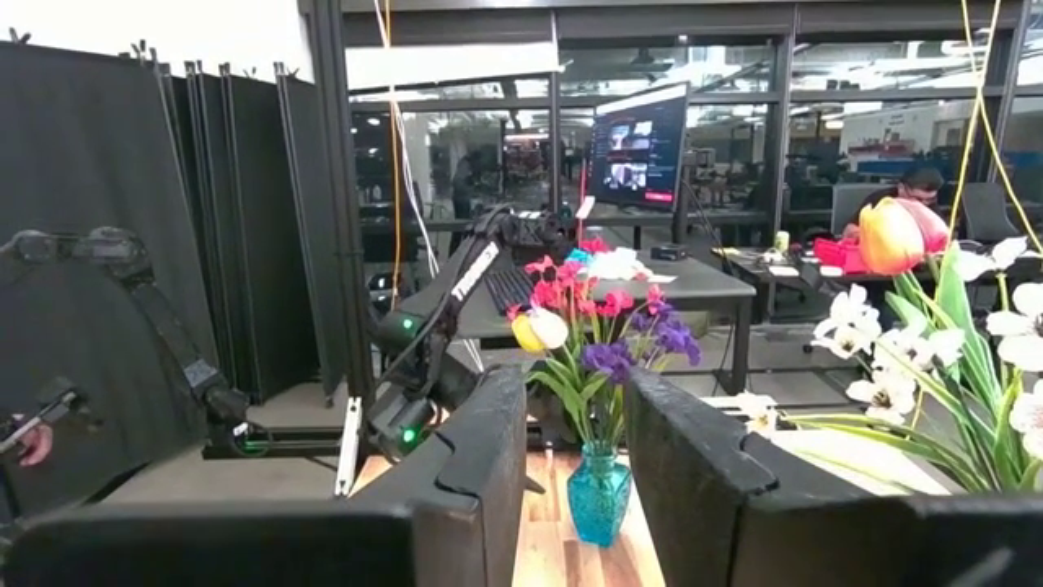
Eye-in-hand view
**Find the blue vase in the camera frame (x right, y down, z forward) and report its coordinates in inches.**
(3.3, 9.2, 25.8)

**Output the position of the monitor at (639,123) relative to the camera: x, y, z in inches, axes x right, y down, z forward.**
(11.4, -18.2, 56.1)

